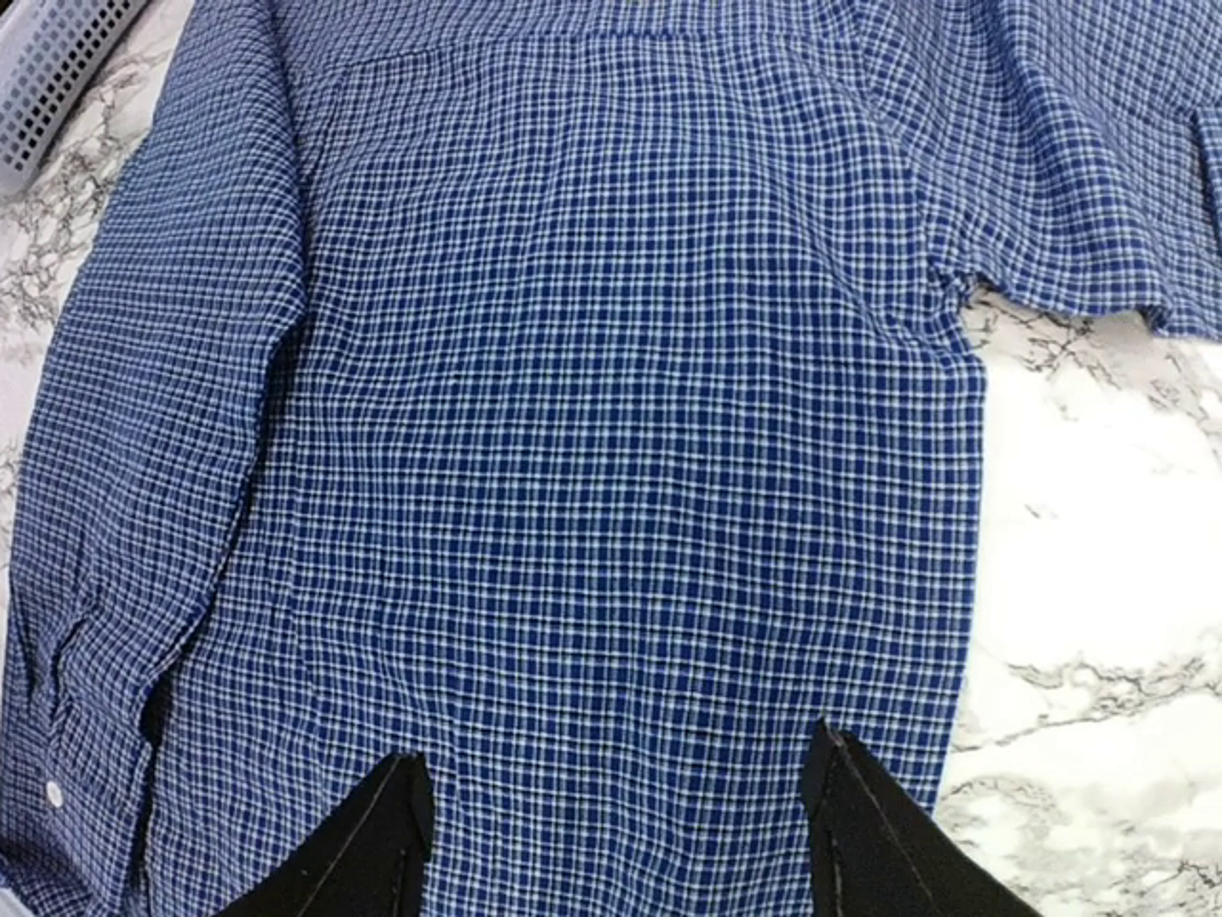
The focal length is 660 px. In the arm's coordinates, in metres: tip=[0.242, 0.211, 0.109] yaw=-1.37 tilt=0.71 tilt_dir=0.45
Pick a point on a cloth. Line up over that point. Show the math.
Cloth: pixel (506, 415)
Going straight down, the gripper lands at: (665, 701)
Gap right in the picture ≈ -0.051 m
Gap up in the picture ≈ 0.091 m
Picture right, in the arm's axes = (cos(yaw), sin(yaw)) = (cos(-1.37), sin(-1.37)) = (0.199, -0.980)
Picture up, in the arm's axes = (-sin(yaw), cos(yaw)) = (0.980, 0.199)
Move = gap right * picture right + gap up * picture up = -0.051 * (0.199, -0.980) + 0.091 * (0.980, 0.199) = (0.079, 0.068) m
New position = tip + move = (0.242, 0.211) + (0.079, 0.068) = (0.321, 0.279) m
Length of the move = sqrt(0.079^2 + 0.068^2) = 0.104 m
Already lined up (within 0.02 m)? 0.104 >= 0.02, so no
